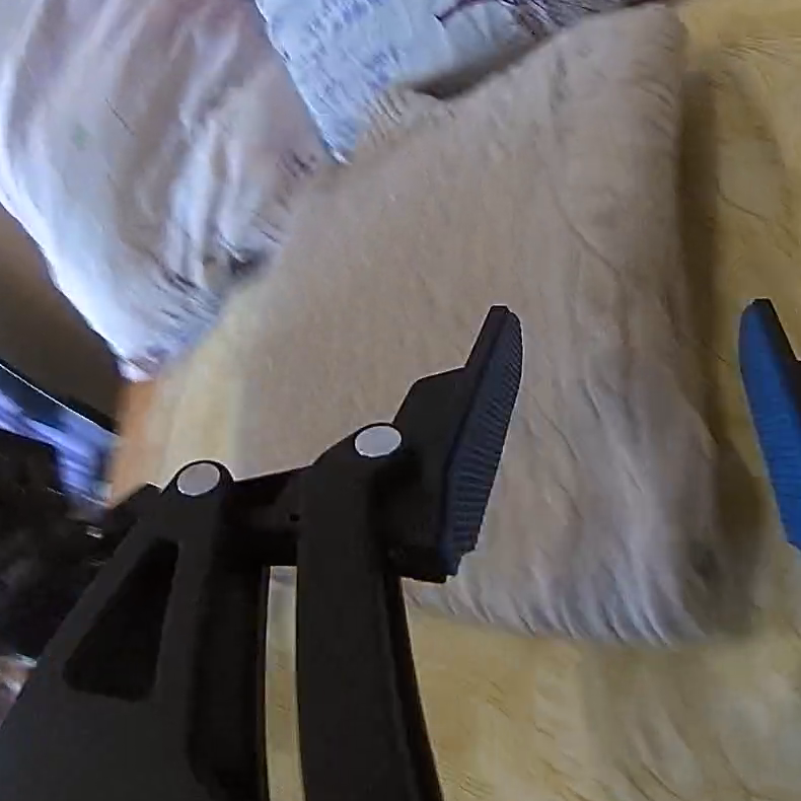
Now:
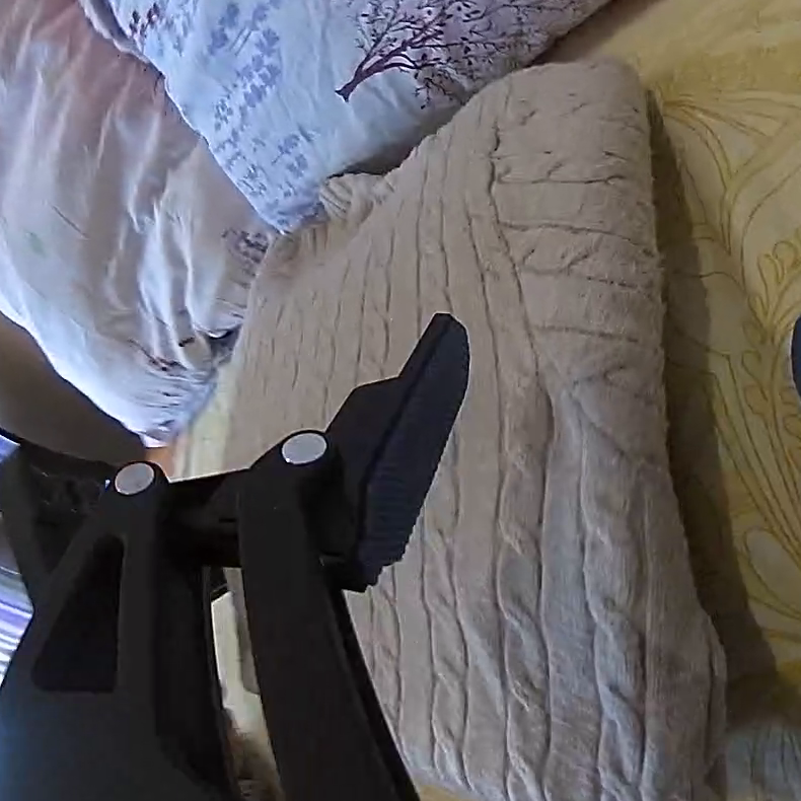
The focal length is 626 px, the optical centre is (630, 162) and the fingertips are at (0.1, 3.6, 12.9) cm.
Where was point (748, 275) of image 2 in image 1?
[787, 154]
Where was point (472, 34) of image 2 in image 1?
out of view
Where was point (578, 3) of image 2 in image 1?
out of view
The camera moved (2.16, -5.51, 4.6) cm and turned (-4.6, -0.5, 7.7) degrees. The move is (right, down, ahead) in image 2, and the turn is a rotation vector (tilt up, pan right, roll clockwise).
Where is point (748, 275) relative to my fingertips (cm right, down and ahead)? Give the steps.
Same point in image 1: (787, 154)
Lens distortion: small
With the camera's turn undone = (787, 154) rotated by (4.6, 0.5, -7.7) degrees = (788, 82)
Parallax in y = 82 - 275 = -193 px
Pixels from centre = 82 - 162 = -80 px
Depth = (focal length × move down - pixels from centre × move ahead) / parallax = (626 × (-5.51) - (-80) × 4.6) / (-193) = (-3449.26 - (-368)) / (-193) = -3081.26 / (-193) = 16.0 cm
Right of the camera = (x - centre x) × depth / focal length = (748 - 630) × 16.0 / 626 = 3.0 cm
Down from the camera = (y - centre y) × depth / focal length = (275 - 162) × 16.0 / 626 = 2.9 cm
From the fingertips = (right, down, depth) - fingertips = (3.0, 2.9, 16.0) - (0.1, 3.6, 12.9) = (2.9, -0.7, 3.1) cm
Between the fingers? no
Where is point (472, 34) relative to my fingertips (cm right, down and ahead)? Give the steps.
Same point in image 1: out of view, so can't triangulate
Depth ≈ 23.9 cm
Right of the camera ≈ -6.2 cm
Down from the camera ≈ -5.1 cm
From the fingertips = (right, down, depth) - fingertips = (-6.2, -5.1, 23.9) - (0.1, 3.6, 12.9) = (-6.3, -8.7, 11.0) cm
Between the fingers? no
